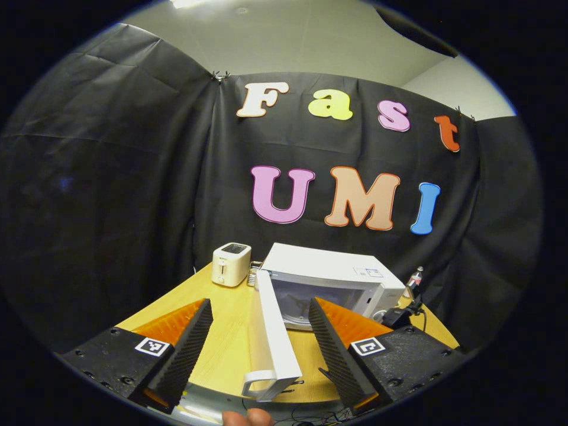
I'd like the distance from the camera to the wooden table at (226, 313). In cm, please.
It's 51.7 centimetres away.
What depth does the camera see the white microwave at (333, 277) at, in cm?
Roughly 43.8 centimetres.
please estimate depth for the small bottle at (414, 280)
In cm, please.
68.0 centimetres, roughly.
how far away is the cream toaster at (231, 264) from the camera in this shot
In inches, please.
The cream toaster at (231, 264) sits about 25.8 inches away.
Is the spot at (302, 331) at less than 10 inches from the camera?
No.
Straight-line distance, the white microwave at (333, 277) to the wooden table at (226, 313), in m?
It comes to 0.370 metres.
